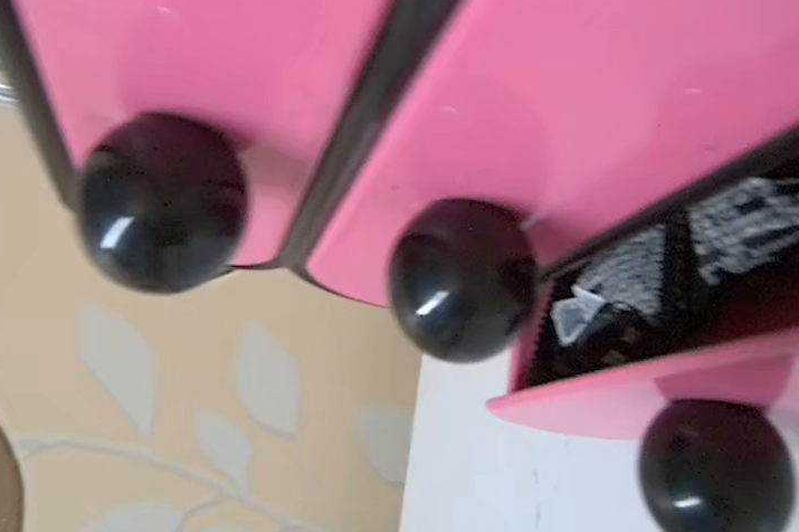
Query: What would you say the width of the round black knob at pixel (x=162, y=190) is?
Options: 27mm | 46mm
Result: 27mm
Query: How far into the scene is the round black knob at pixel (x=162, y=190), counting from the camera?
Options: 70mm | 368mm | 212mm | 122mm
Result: 122mm
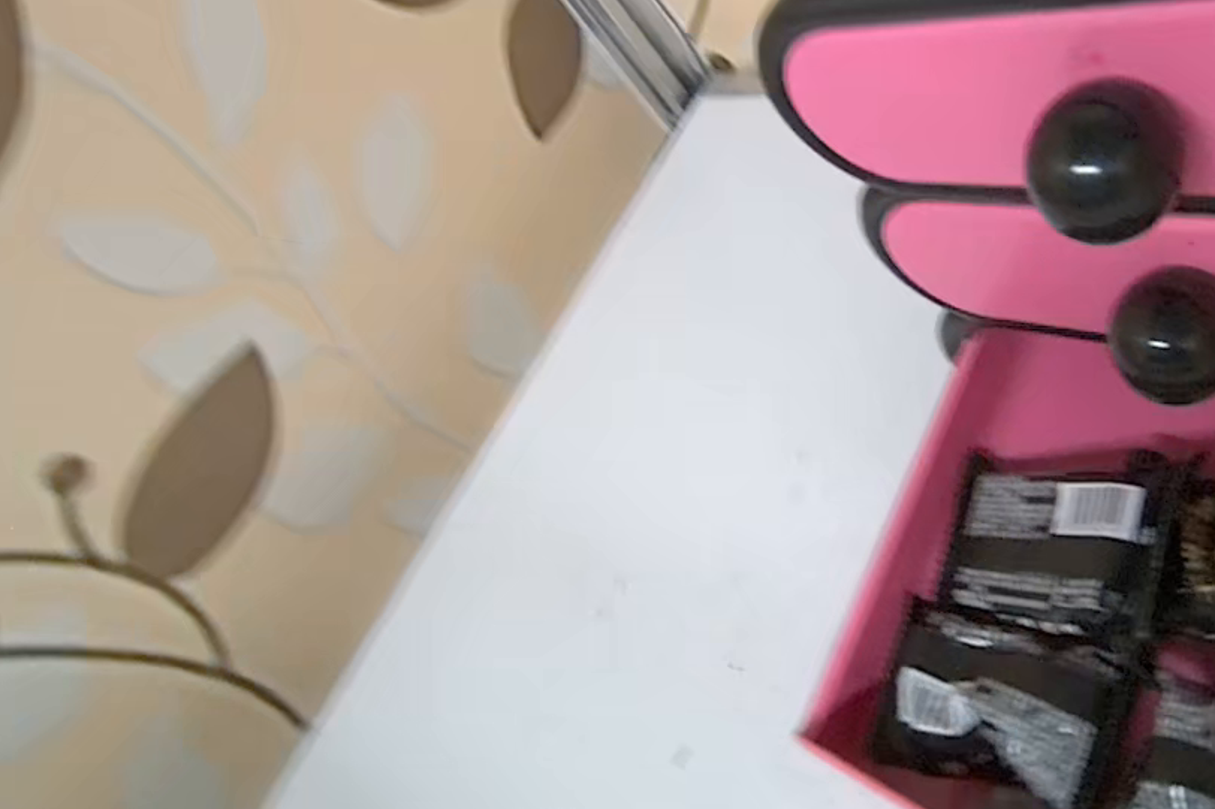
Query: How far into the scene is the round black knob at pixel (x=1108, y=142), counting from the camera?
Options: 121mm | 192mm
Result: 192mm
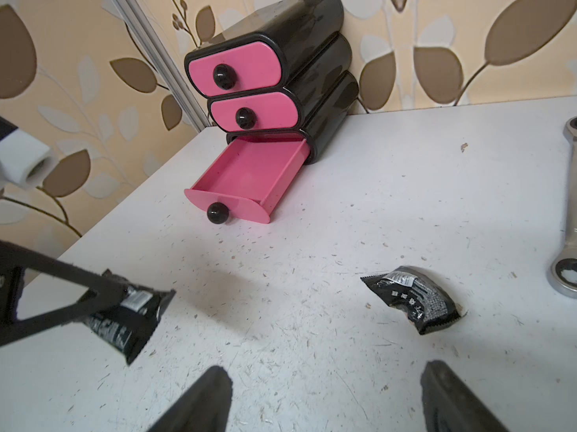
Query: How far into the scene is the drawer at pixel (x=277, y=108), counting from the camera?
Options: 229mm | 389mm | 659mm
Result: 389mm
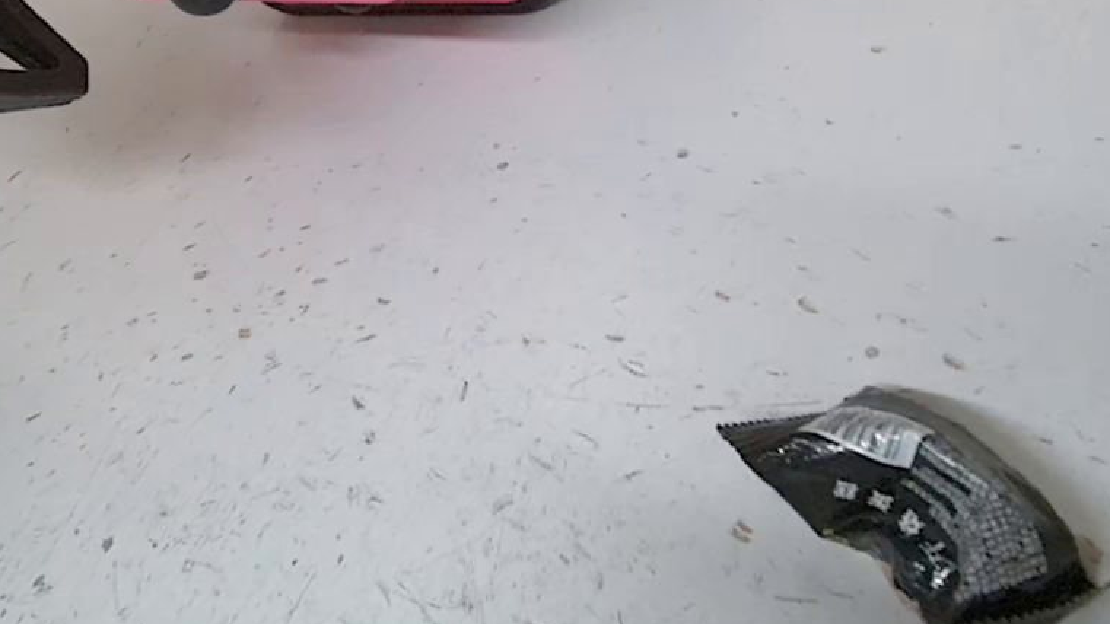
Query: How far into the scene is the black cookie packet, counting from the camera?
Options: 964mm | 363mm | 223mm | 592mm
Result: 223mm
